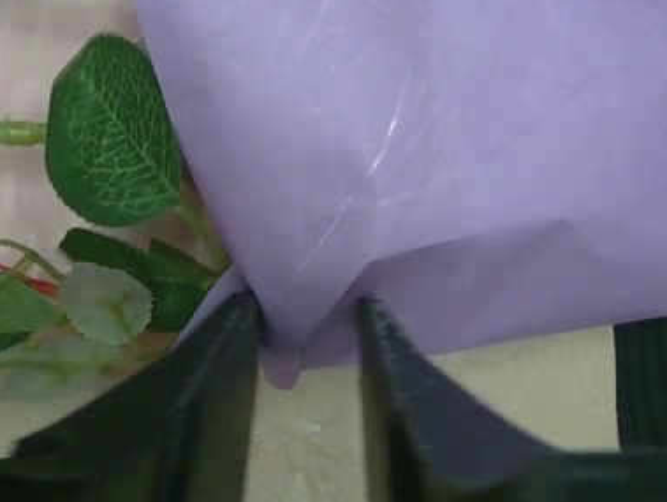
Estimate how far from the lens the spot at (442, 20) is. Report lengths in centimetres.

The spot at (442, 20) appears at a camera distance of 13.7 centimetres.

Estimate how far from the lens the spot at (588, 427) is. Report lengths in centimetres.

The spot at (588, 427) appears at a camera distance of 22.3 centimetres.

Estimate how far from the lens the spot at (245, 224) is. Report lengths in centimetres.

The spot at (245, 224) appears at a camera distance of 13.6 centimetres.

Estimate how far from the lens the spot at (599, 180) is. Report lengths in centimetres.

The spot at (599, 180) appears at a camera distance of 15.3 centimetres.

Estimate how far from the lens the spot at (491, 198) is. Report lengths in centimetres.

The spot at (491, 198) appears at a camera distance of 14.4 centimetres.

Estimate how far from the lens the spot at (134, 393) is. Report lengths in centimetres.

The spot at (134, 393) appears at a camera distance of 9.4 centimetres.

